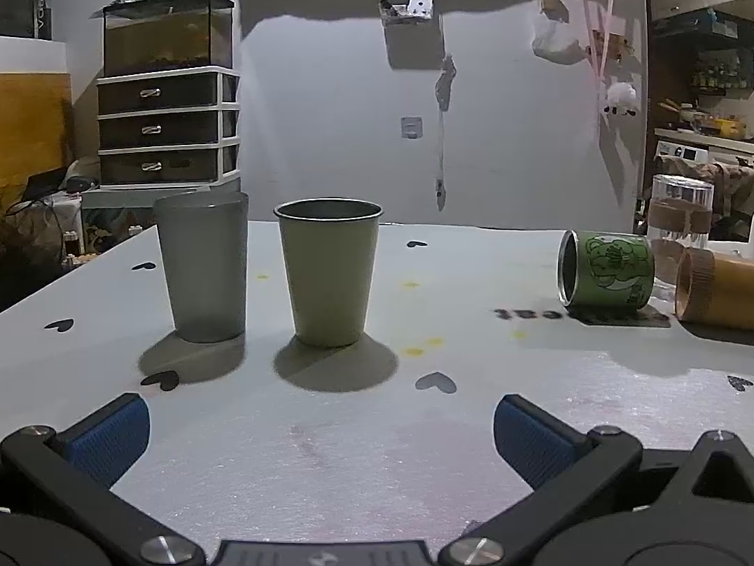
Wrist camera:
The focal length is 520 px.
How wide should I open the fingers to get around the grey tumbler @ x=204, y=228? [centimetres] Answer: 6.5
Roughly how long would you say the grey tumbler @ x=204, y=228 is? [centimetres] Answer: 12.7
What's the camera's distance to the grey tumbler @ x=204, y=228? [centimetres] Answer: 37.9
